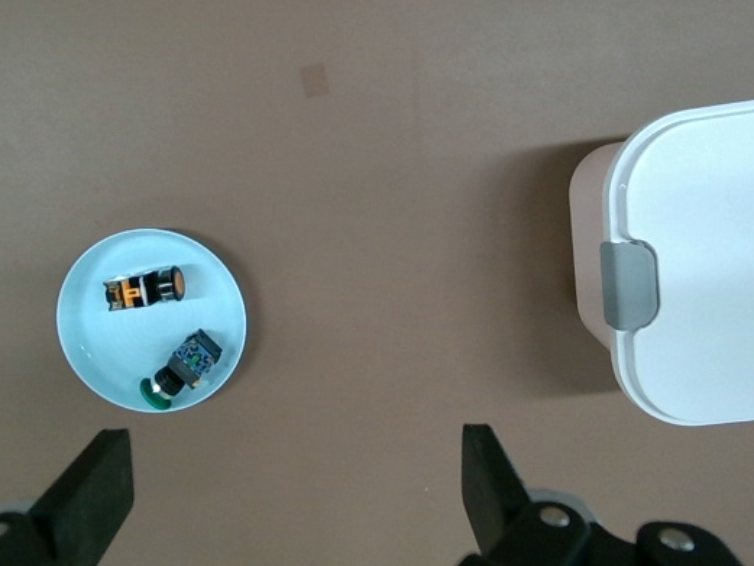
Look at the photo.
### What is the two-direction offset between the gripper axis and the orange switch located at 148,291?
It's 0.165 m left and 0.031 m down in the gripper's frame.

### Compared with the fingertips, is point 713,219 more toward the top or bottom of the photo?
Point 713,219 is closer to the top edge than the fingertips.

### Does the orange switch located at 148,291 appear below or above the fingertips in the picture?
In the picture, the orange switch located at 148,291 is above the fingertips.

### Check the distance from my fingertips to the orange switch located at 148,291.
Roughly 0.393 m.

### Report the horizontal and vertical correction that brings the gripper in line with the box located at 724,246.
Adjust 0.287 m right and 0.026 m up.

